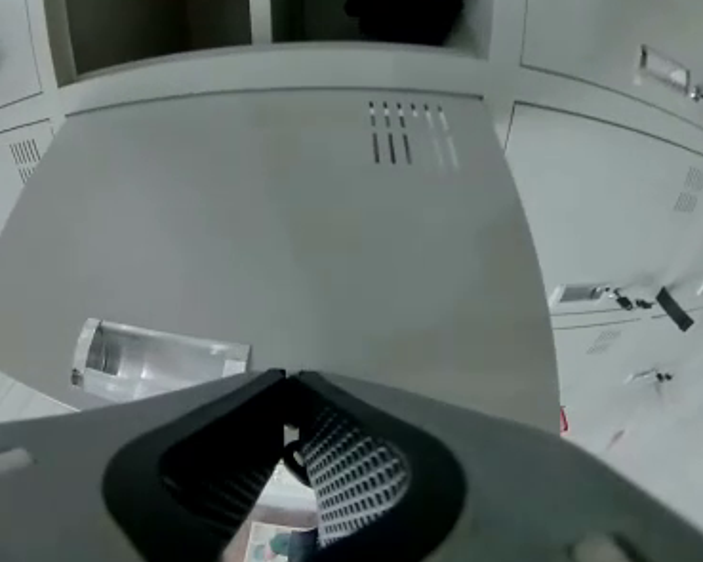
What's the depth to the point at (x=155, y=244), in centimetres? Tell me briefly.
The depth is 13.9 centimetres.
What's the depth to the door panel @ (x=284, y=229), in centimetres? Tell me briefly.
The depth is 15.1 centimetres.
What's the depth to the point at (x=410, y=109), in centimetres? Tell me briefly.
The depth is 19.7 centimetres.
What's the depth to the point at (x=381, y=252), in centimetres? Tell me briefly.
The depth is 15.3 centimetres.
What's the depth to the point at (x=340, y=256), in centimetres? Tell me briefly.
The depth is 15.0 centimetres.
